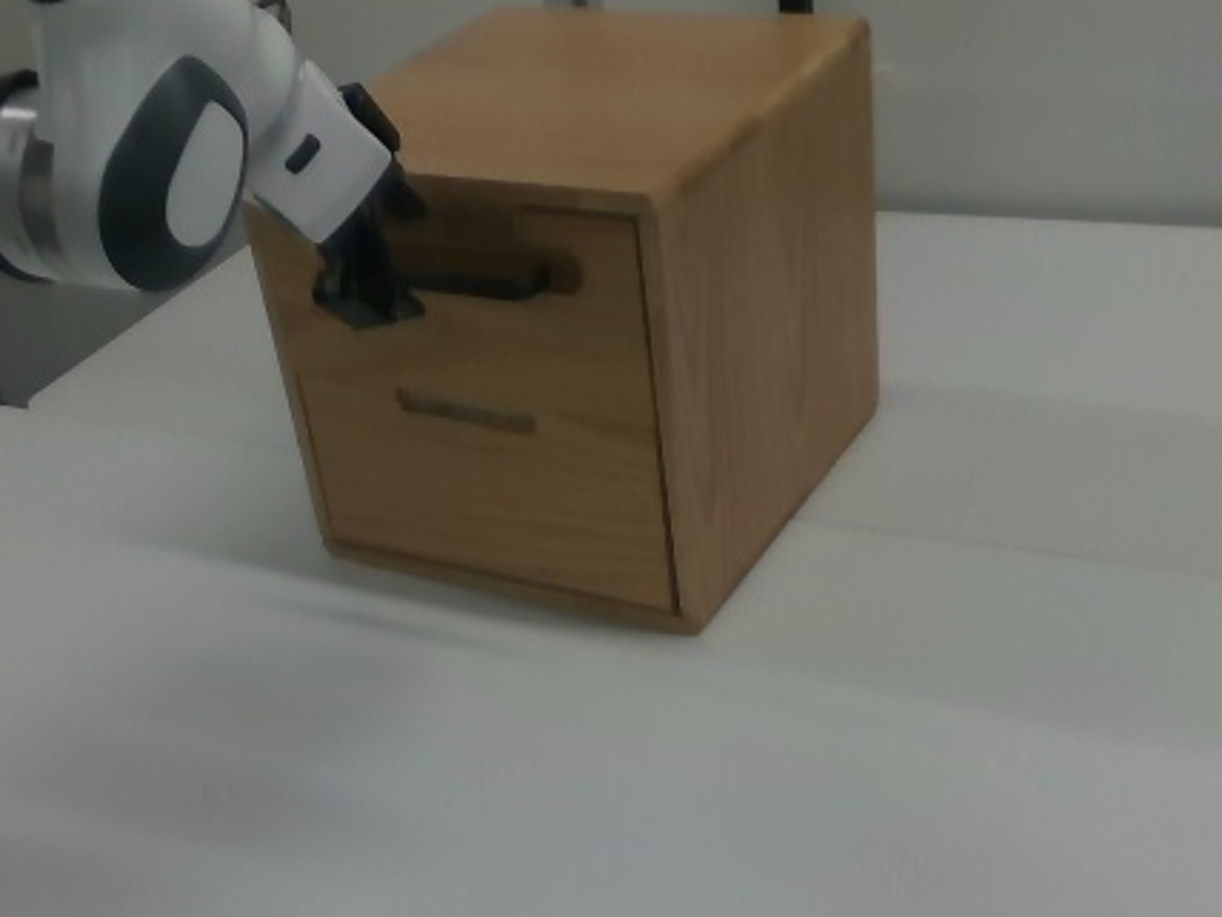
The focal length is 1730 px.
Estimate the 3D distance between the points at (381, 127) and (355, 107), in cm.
2.7
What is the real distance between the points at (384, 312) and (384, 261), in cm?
3.1
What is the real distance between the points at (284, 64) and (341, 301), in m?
0.169
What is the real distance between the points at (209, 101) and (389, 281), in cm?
24.3
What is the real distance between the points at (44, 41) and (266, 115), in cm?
12.8
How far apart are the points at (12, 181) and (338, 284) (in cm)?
22.6
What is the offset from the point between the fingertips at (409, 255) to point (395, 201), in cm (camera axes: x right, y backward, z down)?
-0.9, -0.2, -3.6
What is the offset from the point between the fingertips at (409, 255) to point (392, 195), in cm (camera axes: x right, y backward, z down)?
-1.1, 0.6, -3.8
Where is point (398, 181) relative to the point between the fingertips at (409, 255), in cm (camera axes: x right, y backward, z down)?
-0.5, 2.3, -4.3
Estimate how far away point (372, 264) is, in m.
1.051
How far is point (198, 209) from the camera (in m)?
0.843
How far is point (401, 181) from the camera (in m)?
1.099
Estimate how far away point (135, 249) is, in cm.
82.8
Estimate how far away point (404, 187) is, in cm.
110.6
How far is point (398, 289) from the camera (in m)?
1.076
